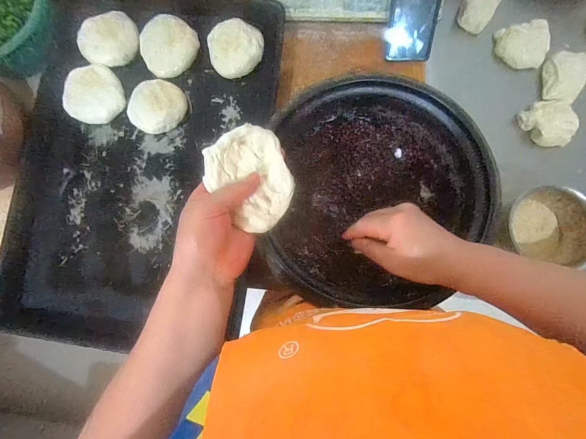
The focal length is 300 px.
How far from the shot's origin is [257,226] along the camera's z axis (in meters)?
0.302

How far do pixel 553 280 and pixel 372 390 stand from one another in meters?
0.224

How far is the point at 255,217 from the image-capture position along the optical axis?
30.1cm

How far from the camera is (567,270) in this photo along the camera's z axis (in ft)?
0.894

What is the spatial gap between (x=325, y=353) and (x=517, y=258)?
218 mm

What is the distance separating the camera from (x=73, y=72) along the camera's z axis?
0.512 m

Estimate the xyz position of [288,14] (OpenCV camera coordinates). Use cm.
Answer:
(-0.8, -35.2, 50.5)

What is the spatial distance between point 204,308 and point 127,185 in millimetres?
354

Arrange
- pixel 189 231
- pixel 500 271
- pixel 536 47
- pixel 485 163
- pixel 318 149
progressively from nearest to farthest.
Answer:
pixel 189 231 → pixel 500 271 → pixel 485 163 → pixel 318 149 → pixel 536 47

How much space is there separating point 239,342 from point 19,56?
61.5 centimetres

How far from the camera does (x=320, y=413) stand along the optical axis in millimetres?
172

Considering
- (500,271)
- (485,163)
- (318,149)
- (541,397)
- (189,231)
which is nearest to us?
(541,397)

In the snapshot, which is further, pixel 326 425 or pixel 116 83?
pixel 116 83

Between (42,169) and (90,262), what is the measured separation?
182 millimetres

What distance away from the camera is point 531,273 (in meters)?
0.281

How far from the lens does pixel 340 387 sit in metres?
0.183

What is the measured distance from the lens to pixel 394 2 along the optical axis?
471mm

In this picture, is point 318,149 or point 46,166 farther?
point 46,166

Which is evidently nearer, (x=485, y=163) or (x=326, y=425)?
(x=326, y=425)

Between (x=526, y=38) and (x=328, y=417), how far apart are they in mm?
658

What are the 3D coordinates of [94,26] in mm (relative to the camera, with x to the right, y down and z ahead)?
(-352, -342, 524)

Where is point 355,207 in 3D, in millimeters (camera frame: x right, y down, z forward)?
(95, -18, 448)

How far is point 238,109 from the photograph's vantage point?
1.688 ft
